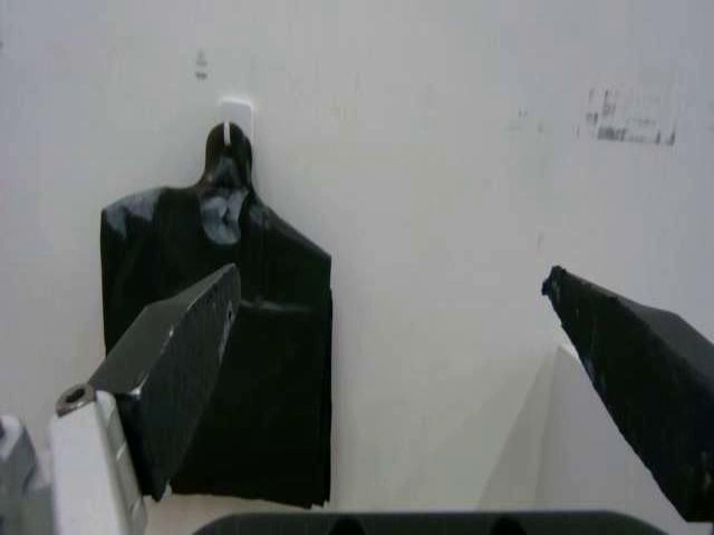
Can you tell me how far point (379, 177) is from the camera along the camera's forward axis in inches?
19.29

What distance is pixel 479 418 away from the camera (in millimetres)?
524

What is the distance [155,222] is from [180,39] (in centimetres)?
18.5

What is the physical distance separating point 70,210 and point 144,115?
149mm

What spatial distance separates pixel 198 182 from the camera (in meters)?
0.47

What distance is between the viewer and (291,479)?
1.649 feet

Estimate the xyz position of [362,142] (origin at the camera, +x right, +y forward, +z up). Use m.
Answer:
(0.014, 0.485, 0.129)

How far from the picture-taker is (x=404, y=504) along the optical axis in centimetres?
54.3

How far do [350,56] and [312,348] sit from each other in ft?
0.96

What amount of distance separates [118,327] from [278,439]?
240 millimetres

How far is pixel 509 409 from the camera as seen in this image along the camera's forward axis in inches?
20.56

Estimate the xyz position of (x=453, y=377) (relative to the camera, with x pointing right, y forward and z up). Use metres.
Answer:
(0.146, 0.518, -0.114)

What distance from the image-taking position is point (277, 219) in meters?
0.47

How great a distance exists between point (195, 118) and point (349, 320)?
0.963 ft

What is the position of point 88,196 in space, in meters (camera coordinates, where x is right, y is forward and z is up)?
(-0.367, 0.502, 0.078)

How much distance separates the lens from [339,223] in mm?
498

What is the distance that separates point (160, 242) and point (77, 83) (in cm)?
20.3

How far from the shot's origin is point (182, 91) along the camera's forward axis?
0.48 meters
